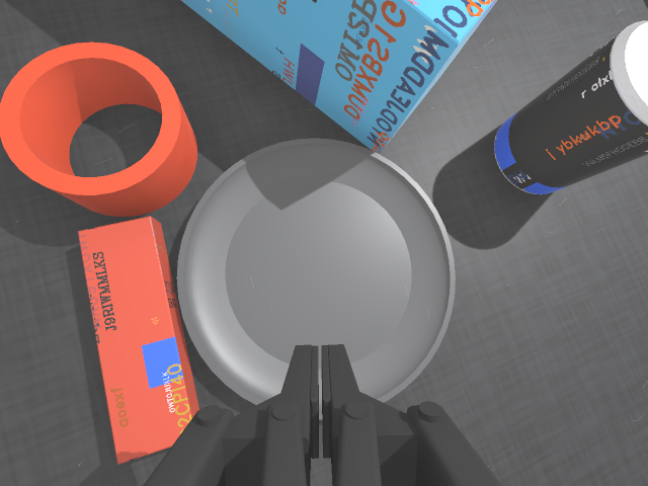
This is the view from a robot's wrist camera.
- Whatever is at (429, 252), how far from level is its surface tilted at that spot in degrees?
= 21
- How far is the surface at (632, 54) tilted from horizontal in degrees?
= 0
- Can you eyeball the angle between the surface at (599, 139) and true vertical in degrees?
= 0
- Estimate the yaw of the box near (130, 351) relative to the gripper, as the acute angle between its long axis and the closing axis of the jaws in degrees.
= 75
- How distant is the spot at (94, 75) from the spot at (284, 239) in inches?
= 6.3
